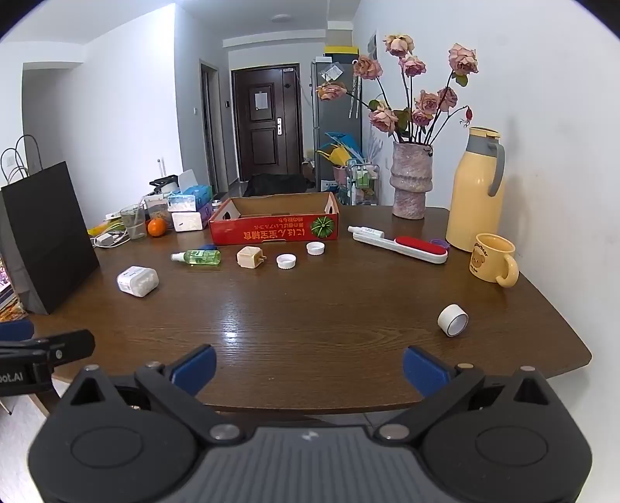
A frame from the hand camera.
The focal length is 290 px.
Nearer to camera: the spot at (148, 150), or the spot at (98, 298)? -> the spot at (98, 298)
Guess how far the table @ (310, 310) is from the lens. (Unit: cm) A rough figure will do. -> 48 cm
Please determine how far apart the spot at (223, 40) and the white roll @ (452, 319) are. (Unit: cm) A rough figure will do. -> 526 cm
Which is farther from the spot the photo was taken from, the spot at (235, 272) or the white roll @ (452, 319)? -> the spot at (235, 272)
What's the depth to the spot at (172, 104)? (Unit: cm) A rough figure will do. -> 237 cm
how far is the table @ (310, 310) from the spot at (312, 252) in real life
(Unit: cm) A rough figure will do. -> 21 cm
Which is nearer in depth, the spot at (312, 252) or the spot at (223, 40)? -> the spot at (312, 252)
